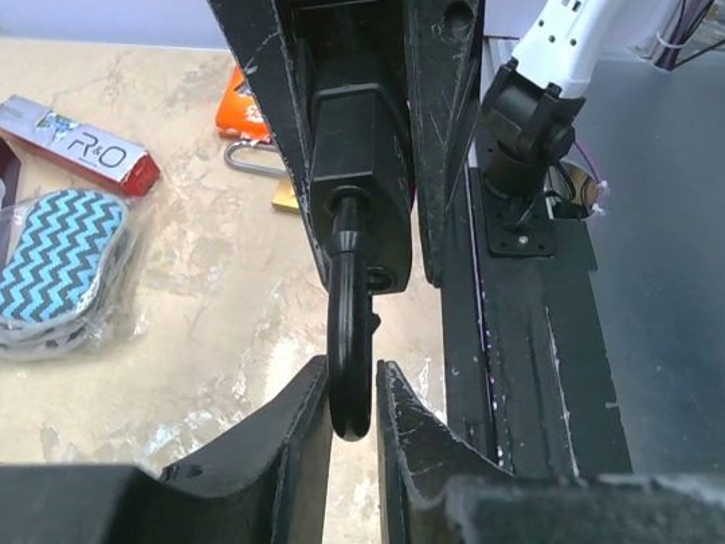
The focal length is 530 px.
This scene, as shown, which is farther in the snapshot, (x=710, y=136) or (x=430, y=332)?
(x=710, y=136)

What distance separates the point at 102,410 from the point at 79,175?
277mm

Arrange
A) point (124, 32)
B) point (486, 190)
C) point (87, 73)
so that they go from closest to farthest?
point (486, 190), point (87, 73), point (124, 32)

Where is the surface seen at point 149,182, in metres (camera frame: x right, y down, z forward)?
(-0.232, -0.098, 0.580)

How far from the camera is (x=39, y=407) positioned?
17.57 inches

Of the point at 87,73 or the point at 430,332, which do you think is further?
the point at 87,73

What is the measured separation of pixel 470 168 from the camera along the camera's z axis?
606 millimetres

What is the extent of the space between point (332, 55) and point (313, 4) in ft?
0.06

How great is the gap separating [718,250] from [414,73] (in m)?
0.55

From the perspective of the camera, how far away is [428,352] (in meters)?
0.48

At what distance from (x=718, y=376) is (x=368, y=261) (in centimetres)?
48.2

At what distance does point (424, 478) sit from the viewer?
0.07m

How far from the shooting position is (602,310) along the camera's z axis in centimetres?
50.3

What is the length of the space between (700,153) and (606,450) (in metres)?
0.42

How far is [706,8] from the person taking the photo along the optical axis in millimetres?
686

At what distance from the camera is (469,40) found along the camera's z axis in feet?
0.47

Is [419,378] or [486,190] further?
[486,190]

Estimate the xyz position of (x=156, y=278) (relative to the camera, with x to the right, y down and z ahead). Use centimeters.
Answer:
(-20.2, 0.7, 52.1)

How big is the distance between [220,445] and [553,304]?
18.46 inches

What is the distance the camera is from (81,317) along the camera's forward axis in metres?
0.44

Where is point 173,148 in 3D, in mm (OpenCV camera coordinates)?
(-221, -145, 625)

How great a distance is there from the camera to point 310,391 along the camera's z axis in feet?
0.38

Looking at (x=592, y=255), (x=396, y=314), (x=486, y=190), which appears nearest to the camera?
(x=396, y=314)
